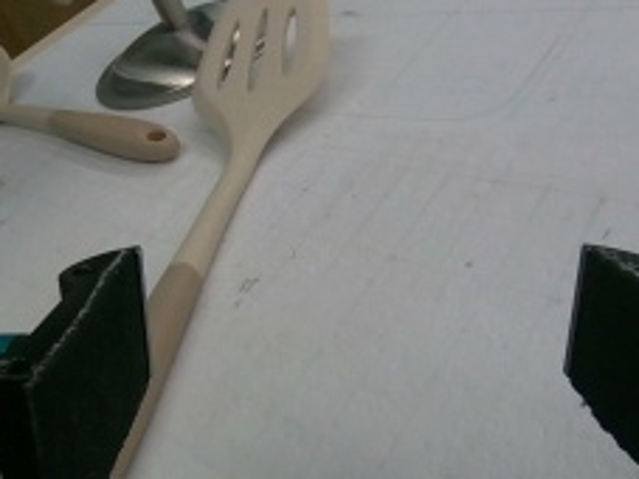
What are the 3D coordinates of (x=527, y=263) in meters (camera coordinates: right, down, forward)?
(0.068, 0.008, 0.203)

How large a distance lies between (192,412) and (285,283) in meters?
0.06

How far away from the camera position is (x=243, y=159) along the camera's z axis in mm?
291

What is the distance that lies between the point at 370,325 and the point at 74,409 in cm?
13.8

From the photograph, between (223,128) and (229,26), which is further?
(229,26)

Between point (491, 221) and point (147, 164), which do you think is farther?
point (147, 164)

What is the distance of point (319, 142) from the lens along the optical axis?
29.7 centimetres

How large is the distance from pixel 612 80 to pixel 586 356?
0.20 m

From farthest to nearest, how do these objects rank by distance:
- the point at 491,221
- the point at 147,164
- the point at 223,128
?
1. the point at 147,164
2. the point at 223,128
3. the point at 491,221

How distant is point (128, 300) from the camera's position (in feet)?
0.31

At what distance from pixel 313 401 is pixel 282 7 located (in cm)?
22.8

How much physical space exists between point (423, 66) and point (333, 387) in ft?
0.63

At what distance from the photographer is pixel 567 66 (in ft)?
0.91

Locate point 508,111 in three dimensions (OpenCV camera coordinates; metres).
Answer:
(0.080, -0.055, 0.266)

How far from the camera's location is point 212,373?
0.21m

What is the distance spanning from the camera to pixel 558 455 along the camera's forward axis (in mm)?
155

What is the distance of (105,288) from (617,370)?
0.249 ft

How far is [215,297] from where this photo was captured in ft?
0.78

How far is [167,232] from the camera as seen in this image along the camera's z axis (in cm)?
28.2

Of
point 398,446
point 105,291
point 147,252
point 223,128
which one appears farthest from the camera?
point 223,128

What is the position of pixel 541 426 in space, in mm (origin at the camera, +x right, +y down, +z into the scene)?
(58, 49, 161)

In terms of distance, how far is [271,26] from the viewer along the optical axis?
32.8 centimetres
